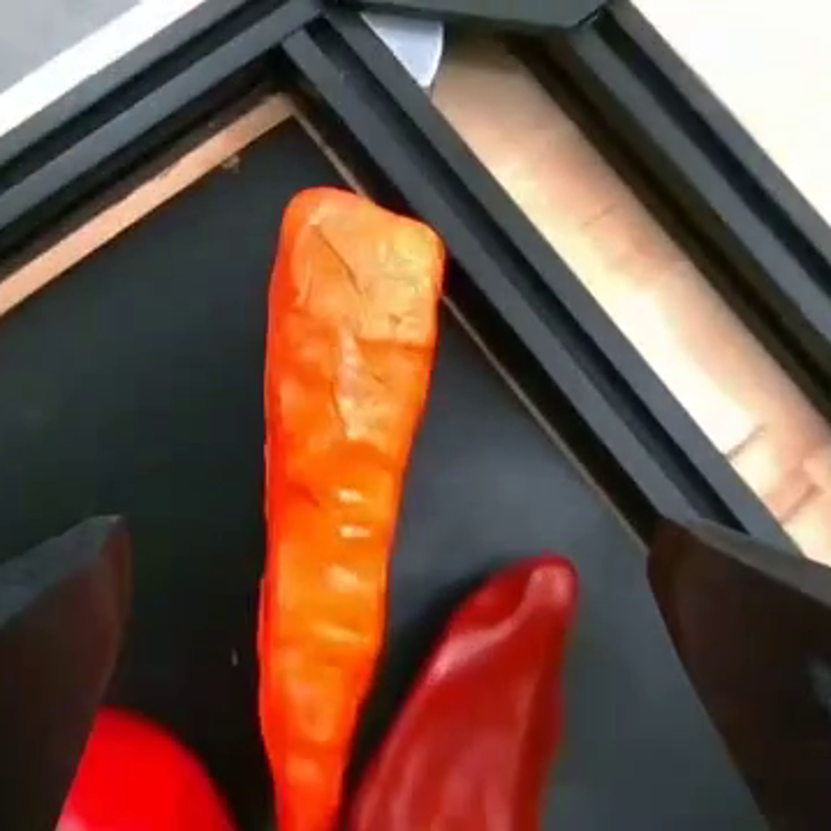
### the 3d offset from hand to the red pepper located at (471, 672) in hand frame
0.7 inches right, 2.0 inches down and 1.3 inches forward

### which way to nudge the arm for the orange carrot located at (332, 510), left or right
left

### Give the depth of the orange carrot located at (332, 510) relative to the camera.
5.3 inches

